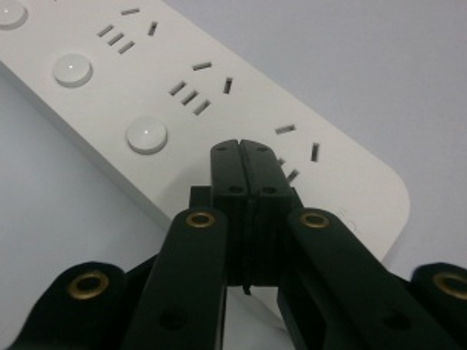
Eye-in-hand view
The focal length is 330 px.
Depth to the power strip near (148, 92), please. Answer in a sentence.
It's about 130 millimeters away.

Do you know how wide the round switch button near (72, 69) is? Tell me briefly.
Something like 15 millimeters.

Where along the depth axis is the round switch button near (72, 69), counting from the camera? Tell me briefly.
About 130 millimeters from the camera.

